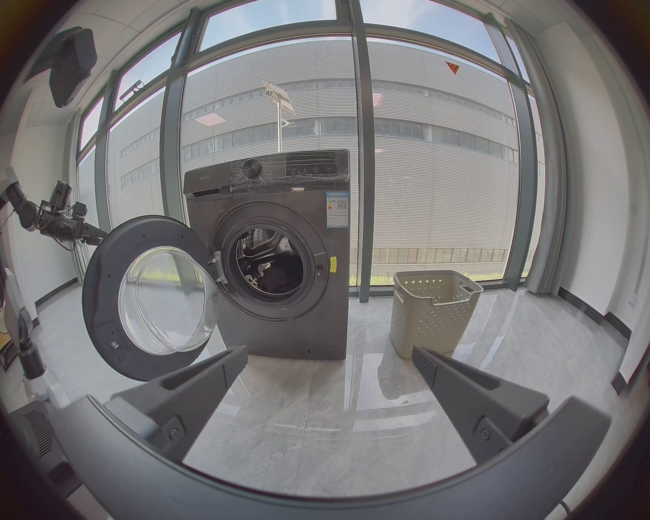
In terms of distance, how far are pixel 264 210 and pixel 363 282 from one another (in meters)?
0.826

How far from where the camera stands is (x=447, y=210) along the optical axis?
3.489 ft

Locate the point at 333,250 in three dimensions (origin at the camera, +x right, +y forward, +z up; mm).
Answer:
(24, 558, 29)

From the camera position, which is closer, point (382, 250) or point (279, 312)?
point (279, 312)

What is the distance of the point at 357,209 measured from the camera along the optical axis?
3.579ft

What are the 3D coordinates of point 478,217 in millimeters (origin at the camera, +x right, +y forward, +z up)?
(1171, 1065, 326)

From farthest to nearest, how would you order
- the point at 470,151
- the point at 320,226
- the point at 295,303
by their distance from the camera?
the point at 470,151 > the point at 295,303 > the point at 320,226

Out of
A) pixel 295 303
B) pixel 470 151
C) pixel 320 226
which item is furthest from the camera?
pixel 470 151

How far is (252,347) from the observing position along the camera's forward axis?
2.388 feet

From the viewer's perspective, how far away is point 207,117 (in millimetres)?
932

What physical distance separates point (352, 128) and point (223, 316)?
50.20 inches

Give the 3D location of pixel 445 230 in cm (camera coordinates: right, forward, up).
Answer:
(86.4, 111.3, 21.2)

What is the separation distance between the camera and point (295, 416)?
488 mm

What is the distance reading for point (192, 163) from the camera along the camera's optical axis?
3.458ft

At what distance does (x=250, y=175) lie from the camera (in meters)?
0.475

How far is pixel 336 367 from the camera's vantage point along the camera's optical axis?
70.1 cm

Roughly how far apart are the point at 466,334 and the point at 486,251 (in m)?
0.814

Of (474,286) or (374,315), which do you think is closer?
(474,286)

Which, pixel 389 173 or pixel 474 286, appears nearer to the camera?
pixel 474 286

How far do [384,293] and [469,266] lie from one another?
0.767 meters

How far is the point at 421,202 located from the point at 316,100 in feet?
3.174

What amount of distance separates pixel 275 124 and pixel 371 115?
0.613 meters

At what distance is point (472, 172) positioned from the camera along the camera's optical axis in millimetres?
958
